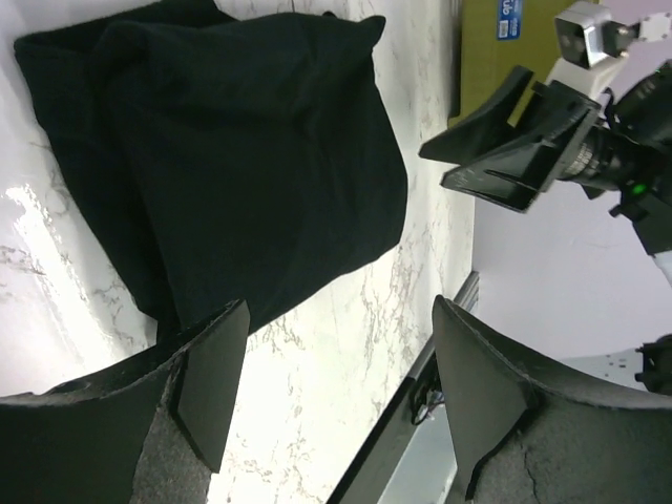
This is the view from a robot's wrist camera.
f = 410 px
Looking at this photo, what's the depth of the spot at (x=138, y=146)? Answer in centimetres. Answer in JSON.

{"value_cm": 18.9}

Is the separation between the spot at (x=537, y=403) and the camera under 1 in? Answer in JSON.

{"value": false}

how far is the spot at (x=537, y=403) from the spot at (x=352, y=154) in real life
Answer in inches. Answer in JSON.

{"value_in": 10.6}

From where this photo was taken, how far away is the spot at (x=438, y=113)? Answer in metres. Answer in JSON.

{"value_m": 0.580}

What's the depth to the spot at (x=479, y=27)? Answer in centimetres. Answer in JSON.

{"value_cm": 53.1}

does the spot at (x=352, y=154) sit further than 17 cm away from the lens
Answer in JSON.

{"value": true}

